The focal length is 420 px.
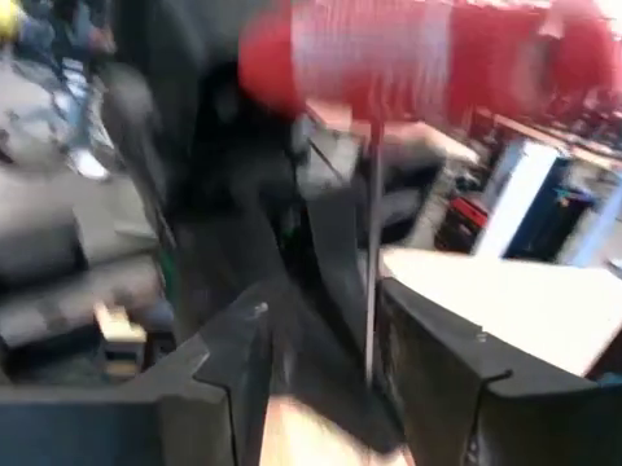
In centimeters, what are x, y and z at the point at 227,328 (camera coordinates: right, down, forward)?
(-1.5, 1.7, 7.6)

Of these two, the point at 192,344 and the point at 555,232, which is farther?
the point at 555,232

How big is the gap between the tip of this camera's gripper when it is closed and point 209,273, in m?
0.041

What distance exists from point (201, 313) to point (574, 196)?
130.93 inches

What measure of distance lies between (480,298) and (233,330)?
2.903 feet

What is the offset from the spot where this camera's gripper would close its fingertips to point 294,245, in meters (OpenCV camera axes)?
(-0.008, -0.014, 0.035)

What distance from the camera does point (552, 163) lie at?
2781 millimetres

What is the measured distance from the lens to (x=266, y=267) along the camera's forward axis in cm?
13.3

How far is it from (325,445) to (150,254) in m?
0.411

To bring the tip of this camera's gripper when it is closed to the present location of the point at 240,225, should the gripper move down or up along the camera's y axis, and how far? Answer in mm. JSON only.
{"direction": "up", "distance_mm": 20}

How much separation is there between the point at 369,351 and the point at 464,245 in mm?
2801

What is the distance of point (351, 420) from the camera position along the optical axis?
118 mm

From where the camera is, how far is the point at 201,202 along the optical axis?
0.140 metres

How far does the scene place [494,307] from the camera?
2.827 feet

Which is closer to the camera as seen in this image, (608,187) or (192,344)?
(192,344)

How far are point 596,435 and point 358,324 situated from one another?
0.272 feet

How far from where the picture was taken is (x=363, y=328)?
0.125m

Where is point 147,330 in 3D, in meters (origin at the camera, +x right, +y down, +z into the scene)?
(-0.175, 0.104, 0.437)

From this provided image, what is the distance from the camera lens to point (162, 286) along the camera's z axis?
0.143 metres

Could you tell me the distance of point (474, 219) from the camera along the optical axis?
8.951ft

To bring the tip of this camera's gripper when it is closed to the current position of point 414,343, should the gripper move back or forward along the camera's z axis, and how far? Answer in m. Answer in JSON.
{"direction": "back", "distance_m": 0.026}

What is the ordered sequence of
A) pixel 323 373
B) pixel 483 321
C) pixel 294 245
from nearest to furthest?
pixel 323 373
pixel 294 245
pixel 483 321

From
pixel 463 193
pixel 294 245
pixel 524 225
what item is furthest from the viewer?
pixel 463 193

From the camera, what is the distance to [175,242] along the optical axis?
13.1 cm

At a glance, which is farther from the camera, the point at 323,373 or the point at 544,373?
the point at 323,373

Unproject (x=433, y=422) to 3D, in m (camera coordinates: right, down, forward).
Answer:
(0.022, 0.034, 0.077)
